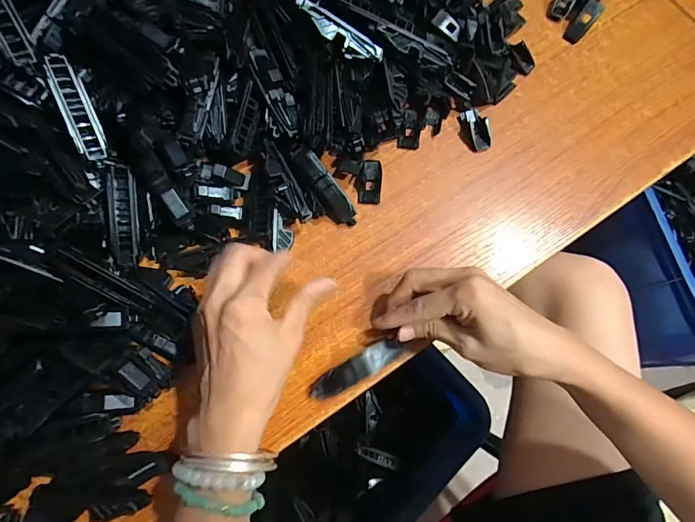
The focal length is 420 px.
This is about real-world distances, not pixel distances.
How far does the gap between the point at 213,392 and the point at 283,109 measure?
0.733ft

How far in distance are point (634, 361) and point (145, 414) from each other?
17.00 inches

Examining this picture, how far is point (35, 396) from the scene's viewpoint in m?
0.282

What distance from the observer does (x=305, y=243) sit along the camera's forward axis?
36.1 centimetres

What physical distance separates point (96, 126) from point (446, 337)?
11.38 inches

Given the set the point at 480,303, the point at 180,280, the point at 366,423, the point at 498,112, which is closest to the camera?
the point at 480,303

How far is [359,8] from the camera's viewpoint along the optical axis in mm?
346

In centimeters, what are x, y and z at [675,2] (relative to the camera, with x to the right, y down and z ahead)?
(33.7, -26.6, 42.8)

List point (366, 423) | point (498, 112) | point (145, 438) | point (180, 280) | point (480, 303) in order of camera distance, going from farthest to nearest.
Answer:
1. point (366, 423)
2. point (498, 112)
3. point (180, 280)
4. point (145, 438)
5. point (480, 303)

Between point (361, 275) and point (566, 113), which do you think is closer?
point (361, 275)

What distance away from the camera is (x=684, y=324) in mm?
685

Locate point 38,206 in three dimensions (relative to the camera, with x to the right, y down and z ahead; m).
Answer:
(-0.228, -0.040, 0.307)

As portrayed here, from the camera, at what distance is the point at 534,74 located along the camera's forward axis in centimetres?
40.8

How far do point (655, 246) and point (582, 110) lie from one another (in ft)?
1.471

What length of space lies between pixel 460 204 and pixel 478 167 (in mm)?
42

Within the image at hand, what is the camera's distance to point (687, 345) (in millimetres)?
691

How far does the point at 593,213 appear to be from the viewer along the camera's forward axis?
0.370 meters

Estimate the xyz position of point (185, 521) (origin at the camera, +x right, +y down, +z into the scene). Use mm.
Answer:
(-93, 151, 241)

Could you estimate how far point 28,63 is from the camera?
0.915 ft

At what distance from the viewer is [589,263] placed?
401mm

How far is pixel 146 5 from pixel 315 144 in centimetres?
15.4

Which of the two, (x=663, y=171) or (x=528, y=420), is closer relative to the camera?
(x=663, y=171)
